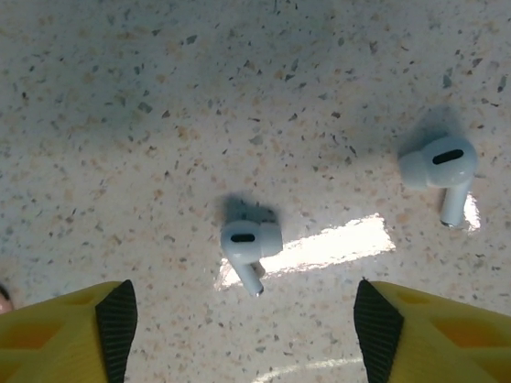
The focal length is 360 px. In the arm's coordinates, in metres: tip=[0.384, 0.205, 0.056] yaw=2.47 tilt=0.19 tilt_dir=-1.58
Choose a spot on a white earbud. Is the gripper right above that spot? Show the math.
White earbud: pixel (249, 241)
Going straight down, the gripper lands at: (254, 238)
Error right in the picture ~ -0.002 m
Error up in the picture ~ -0.001 m
Picture right, in the arm's axes = (cos(yaw), sin(yaw)) = (cos(2.47), sin(2.47)) = (-0.783, 0.622)
Picture up, in the arm's axes = (-sin(yaw), cos(yaw)) = (-0.622, -0.783)
Move = error right * picture right + error up * picture up = -0.002 * (-0.783, 0.622) + (-0.001) * (-0.622, -0.783) = (0.002, 0.000) m
Goal = tip + move = (0.384, 0.205) + (0.002, 0.000) = (0.386, 0.205) m
Length of the move = sqrt(0.002**2 + 0.000**2) = 0.002 m
Lined up (within 0.02 m)? 0.002 < 0.02, so yes
